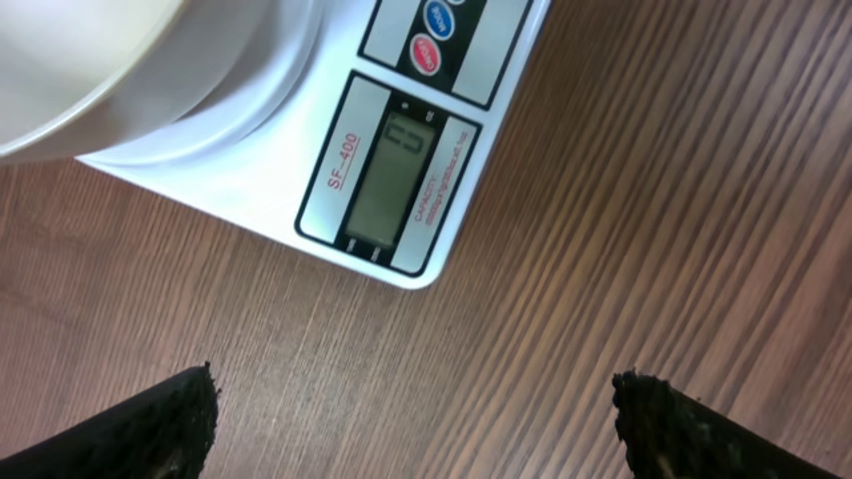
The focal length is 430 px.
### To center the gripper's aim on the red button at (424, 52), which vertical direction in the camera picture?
Up

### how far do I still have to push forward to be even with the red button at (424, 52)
About 112mm

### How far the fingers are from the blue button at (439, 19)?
About 139mm

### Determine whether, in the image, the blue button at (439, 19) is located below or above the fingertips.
Above

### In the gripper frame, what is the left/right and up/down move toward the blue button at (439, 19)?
Right 6mm, up 76mm

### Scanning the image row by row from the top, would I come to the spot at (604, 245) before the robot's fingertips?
Yes

